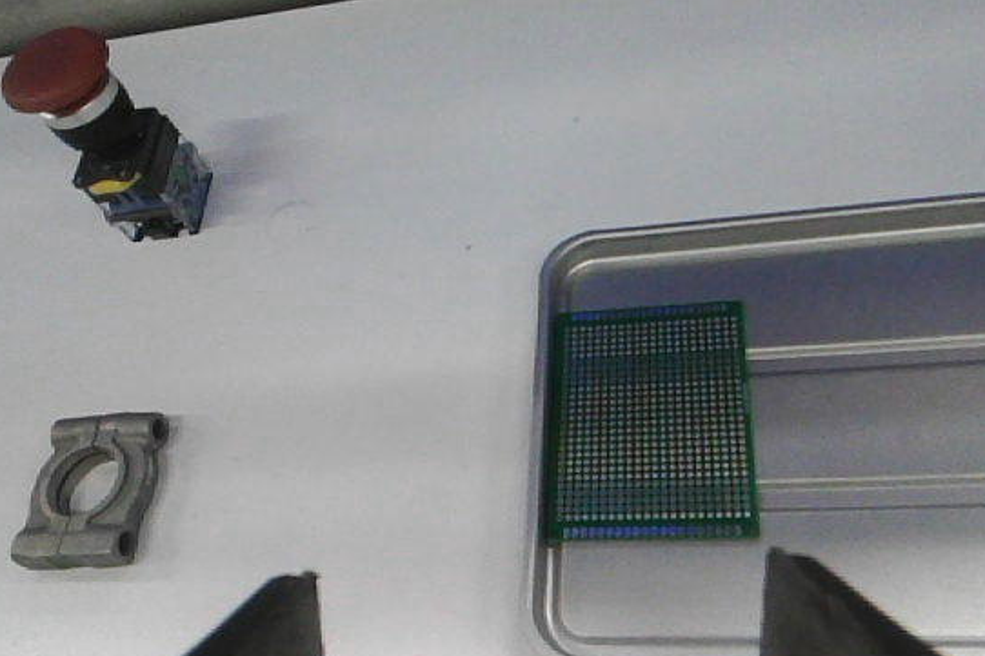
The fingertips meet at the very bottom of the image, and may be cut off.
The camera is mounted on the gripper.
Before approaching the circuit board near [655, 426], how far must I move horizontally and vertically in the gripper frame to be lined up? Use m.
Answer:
right: 0.04 meters, down: 0.04 meters
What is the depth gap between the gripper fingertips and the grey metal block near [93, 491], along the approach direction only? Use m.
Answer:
approximately 0.17 meters
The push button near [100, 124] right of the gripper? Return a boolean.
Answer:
false
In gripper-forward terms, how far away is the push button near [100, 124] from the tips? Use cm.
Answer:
approximately 23 centimeters
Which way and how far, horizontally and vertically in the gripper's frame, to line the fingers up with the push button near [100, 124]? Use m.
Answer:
left: 0.15 meters, up: 0.05 meters
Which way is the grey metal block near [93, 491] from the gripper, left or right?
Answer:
left
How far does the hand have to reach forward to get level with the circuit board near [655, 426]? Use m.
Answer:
approximately 0.15 meters
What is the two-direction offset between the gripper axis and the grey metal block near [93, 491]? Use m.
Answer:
left: 0.15 meters, down: 0.07 meters
